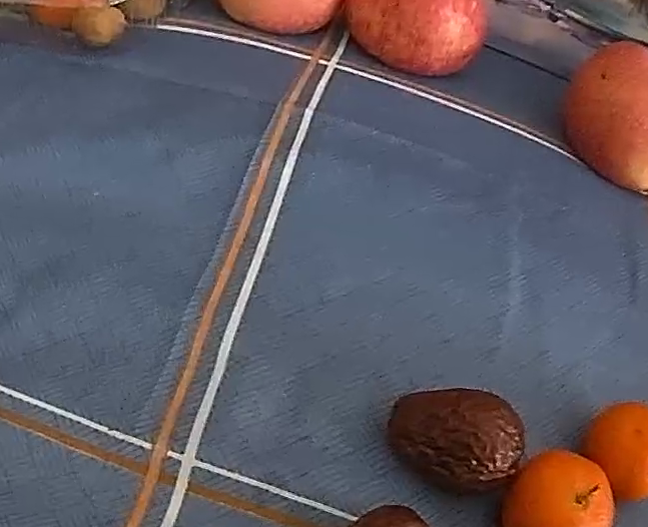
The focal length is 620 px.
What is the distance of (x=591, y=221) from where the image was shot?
0.281m

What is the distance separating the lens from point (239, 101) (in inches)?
10.93

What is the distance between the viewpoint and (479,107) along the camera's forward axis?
1.042 feet

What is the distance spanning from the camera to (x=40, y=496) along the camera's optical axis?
0.523 ft

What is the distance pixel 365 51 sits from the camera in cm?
33.0

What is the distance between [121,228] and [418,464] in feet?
0.447

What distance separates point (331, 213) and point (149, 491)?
0.423ft

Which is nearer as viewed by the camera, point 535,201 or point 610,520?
point 610,520

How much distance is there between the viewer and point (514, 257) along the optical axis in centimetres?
25.3

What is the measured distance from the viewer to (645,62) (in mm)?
280

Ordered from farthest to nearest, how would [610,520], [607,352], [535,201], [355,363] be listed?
[535,201] → [607,352] → [355,363] → [610,520]

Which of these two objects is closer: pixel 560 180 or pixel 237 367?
pixel 237 367

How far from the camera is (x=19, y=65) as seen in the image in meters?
0.272

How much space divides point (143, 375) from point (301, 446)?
0.056 m

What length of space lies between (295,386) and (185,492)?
0.051m

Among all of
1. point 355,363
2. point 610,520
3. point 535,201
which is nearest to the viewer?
point 610,520

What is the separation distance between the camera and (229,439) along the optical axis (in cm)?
18.4

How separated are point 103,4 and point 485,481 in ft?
0.838

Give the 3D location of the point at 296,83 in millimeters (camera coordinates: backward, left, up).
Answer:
(-293, 11, 89)

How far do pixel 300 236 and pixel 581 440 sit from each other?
13.2 cm

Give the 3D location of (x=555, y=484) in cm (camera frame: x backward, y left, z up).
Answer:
(-17.1, -7.3, -6.4)

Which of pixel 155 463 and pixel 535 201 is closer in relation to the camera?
pixel 155 463

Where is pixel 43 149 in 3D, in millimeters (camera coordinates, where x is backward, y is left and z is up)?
(-240, 117, 52)
